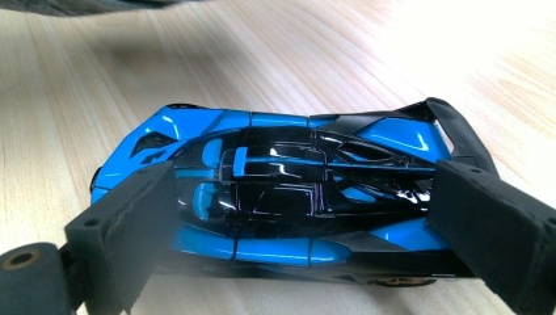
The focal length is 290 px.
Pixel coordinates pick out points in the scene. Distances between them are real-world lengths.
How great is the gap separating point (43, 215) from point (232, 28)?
0.506ft

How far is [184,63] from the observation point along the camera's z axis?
7.03 inches

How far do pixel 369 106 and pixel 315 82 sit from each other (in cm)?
3.5

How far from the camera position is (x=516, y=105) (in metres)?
0.159

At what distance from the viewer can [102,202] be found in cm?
6.3

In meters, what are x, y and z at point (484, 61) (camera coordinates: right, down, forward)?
(0.131, -0.061, 0.179)

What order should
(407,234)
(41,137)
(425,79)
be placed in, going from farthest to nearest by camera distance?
1. (425,79)
2. (41,137)
3. (407,234)

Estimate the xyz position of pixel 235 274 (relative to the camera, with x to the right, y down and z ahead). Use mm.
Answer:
(-15, 41, 100)

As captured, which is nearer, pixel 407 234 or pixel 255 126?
pixel 407 234

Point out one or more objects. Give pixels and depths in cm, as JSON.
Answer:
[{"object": "car", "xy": [276, 190], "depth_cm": 9.3}]

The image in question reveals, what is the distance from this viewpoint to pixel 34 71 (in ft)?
0.573

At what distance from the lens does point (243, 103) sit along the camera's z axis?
161 mm

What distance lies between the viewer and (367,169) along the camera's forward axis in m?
0.097

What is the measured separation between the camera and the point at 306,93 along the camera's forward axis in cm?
16.4

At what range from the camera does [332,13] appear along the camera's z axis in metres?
0.206

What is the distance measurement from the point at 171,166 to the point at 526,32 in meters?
0.247

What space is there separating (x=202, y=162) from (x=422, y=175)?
0.256 ft

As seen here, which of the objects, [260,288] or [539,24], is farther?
[539,24]
